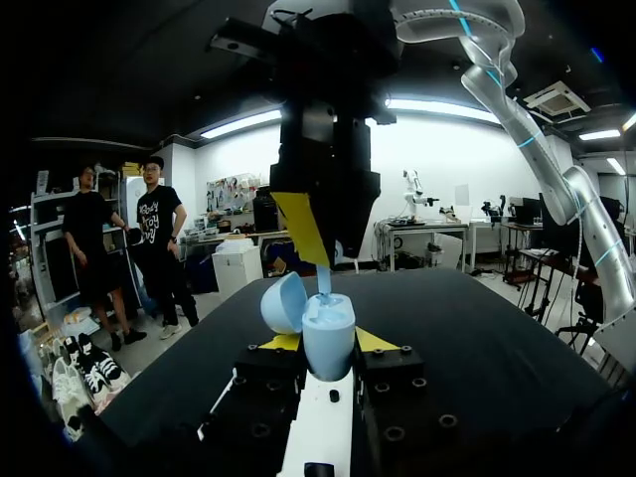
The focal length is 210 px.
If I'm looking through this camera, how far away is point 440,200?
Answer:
2.75m.
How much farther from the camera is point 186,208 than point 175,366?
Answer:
2.72m.
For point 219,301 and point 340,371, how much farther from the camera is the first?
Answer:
2.20m.
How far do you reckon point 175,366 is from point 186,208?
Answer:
3.67m.
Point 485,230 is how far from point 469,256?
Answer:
0.67m.
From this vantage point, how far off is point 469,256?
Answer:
2.69m.
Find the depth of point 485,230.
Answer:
2.83m.
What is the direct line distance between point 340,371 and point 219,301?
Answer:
2.68m.
